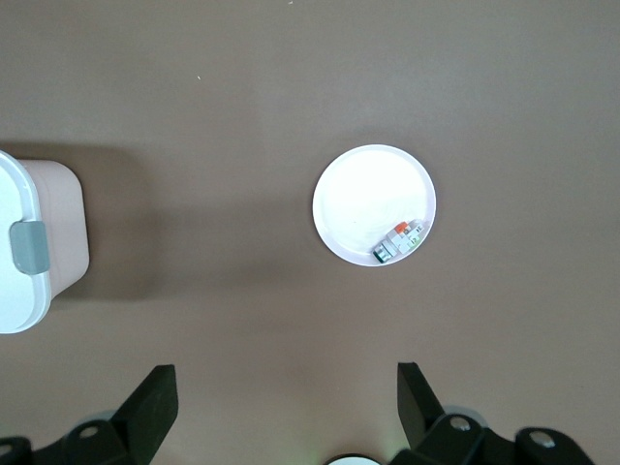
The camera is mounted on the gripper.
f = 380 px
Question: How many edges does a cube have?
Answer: A cube has twelve edges.

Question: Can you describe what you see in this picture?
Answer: I'm looking down at a white round plate with a small clear and white item with orange and green markings on it, a white container with a grey-blue latch at the left, my black gripper fingers at the bottom, and part of another white round object between them.

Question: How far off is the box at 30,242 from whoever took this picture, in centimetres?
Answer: The box at 30,242 sits about 44.4 cm away.

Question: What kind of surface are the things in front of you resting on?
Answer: A plain, smooth grey-brown surface

